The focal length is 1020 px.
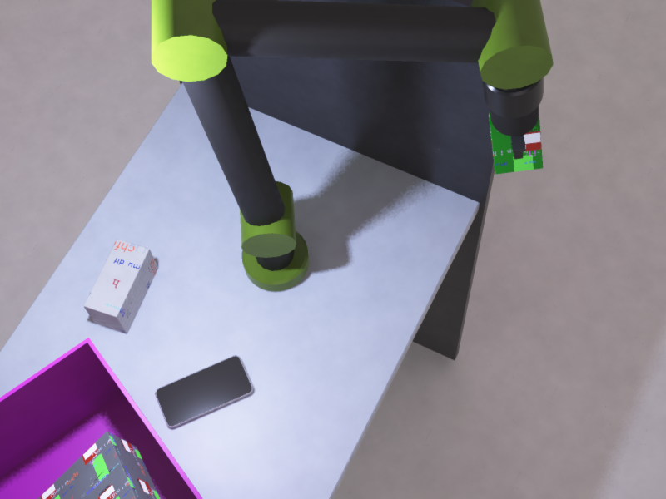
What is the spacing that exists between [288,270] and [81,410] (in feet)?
1.278

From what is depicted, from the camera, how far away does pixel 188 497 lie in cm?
153.9

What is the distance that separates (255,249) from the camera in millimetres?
1554

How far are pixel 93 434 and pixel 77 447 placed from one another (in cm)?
3.2

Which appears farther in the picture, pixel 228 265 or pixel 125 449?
pixel 228 265

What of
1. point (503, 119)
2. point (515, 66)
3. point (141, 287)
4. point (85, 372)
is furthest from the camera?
point (141, 287)

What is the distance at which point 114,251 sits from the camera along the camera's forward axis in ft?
5.392

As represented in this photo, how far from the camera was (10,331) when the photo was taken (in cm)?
252.1

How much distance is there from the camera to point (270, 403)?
160.0 centimetres

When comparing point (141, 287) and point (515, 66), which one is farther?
point (141, 287)

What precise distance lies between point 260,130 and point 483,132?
0.447 meters

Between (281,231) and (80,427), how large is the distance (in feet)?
1.460

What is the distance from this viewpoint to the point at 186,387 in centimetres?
160.9

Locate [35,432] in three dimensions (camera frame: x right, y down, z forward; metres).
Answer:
(-0.443, 0.272, 1.526)

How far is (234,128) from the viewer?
1281 mm

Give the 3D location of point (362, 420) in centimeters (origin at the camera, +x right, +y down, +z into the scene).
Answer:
(4.6, 26.4, 158.3)

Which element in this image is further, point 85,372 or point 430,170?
point 430,170

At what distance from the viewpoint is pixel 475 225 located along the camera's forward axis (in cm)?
181.6

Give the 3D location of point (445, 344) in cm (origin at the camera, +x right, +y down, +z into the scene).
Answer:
(26.2, 22.1, 238.0)

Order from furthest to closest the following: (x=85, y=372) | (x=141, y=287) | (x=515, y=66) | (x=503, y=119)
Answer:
1. (x=141, y=287)
2. (x=85, y=372)
3. (x=503, y=119)
4. (x=515, y=66)

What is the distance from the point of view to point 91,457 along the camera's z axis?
1.355 metres

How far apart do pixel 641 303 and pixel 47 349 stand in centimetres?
146.6

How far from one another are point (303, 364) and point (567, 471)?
0.953m
